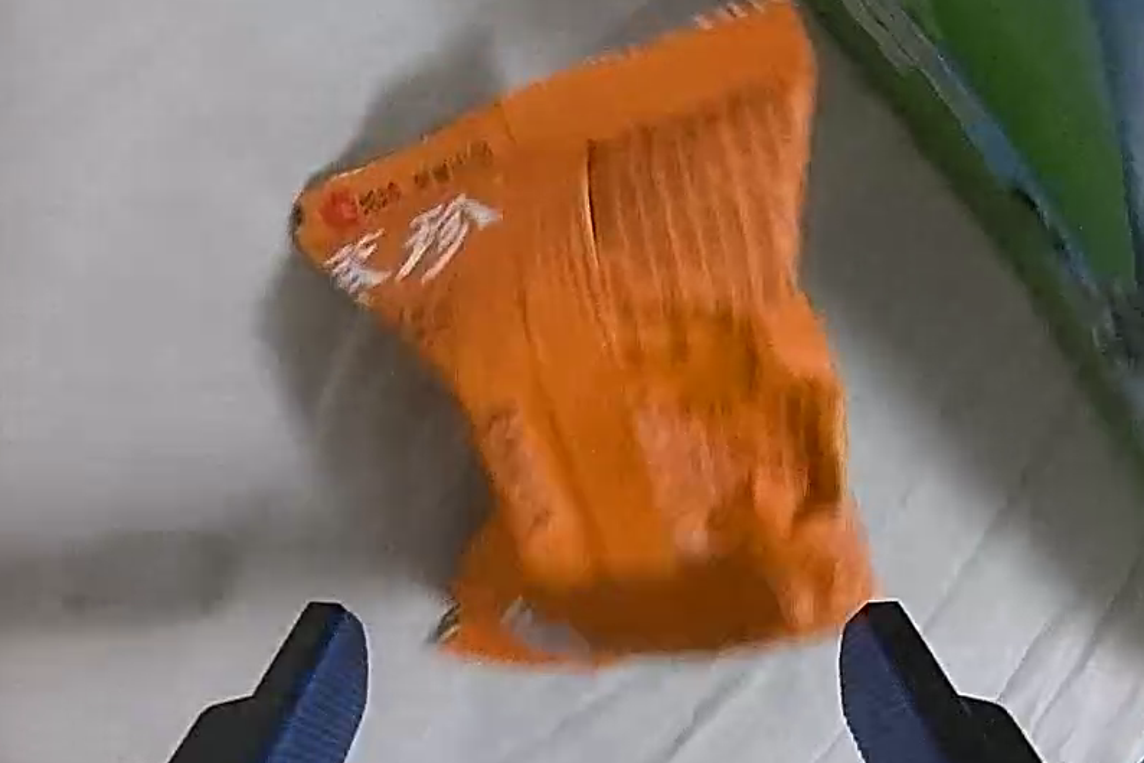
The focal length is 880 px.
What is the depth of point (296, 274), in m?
0.12
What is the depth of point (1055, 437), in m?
0.20
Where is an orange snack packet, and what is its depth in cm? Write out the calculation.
Location: (637, 354)
Opposite edges: (530, 82), (738, 651)
Size in pixels = √((738 − 530)² + (651 − 82)²) = 606 px
Real size ≈ 8.6 cm
Distance = focal length × real size ÷ size in pixels = 880 × 8.6 ÷ 606 = 12.5 cm
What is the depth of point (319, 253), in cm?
11.8
